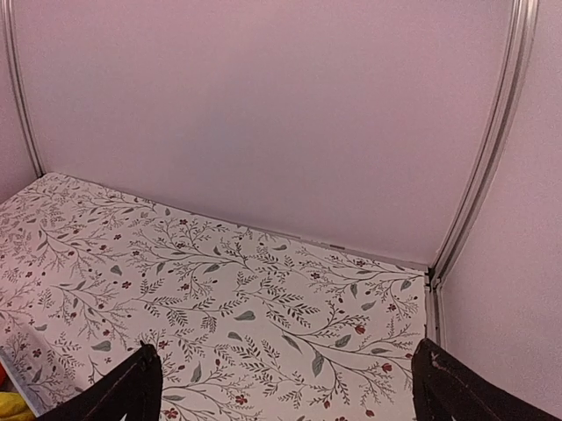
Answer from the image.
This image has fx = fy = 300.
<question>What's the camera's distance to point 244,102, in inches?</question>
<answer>Its depth is about 19.3in.</answer>
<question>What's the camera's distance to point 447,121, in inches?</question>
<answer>Its depth is about 16.0in.</answer>
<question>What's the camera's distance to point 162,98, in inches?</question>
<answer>Its depth is about 20.9in.</answer>
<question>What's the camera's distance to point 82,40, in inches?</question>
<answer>Its depth is about 19.9in.</answer>
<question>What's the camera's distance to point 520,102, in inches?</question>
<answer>Its depth is about 12.7in.</answer>
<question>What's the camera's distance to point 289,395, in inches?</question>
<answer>Its depth is about 12.9in.</answer>
